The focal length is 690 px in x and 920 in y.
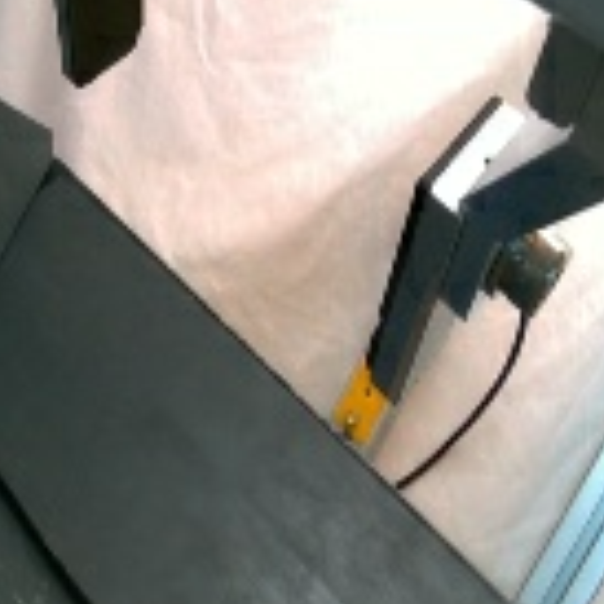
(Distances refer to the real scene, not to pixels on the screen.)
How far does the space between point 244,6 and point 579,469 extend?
465 mm

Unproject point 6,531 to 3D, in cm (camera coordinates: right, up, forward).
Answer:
(-20.1, -11.8, 44.5)

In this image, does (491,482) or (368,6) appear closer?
(491,482)

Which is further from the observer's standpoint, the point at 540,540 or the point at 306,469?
the point at 540,540

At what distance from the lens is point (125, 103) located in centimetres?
74.4

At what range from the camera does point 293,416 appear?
531 millimetres

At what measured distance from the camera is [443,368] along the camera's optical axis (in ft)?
2.004

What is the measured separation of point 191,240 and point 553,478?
0.353 m

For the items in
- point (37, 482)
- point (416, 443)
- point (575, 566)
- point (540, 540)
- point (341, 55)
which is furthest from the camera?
point (341, 55)

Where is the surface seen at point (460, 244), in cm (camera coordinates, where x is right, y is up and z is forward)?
(2.4, 0.7, 11.4)

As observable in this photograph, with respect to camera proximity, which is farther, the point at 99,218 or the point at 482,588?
the point at 99,218

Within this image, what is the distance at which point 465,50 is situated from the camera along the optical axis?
62.7 centimetres

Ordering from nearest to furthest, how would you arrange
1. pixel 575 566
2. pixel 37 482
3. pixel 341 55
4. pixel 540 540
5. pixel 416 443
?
pixel 37 482 < pixel 575 566 < pixel 540 540 < pixel 416 443 < pixel 341 55

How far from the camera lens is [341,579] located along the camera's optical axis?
46.7 centimetres

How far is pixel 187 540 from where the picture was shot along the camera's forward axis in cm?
46.5

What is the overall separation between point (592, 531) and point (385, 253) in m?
0.227

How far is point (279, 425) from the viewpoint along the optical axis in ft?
1.723

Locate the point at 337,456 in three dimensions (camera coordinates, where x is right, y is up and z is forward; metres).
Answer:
(0.025, -0.086, 0.519)

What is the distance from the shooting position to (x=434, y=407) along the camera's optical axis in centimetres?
60.8

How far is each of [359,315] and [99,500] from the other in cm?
26.9

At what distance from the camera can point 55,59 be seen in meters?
0.784

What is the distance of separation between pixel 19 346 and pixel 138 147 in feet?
0.833

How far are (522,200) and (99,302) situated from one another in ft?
1.651
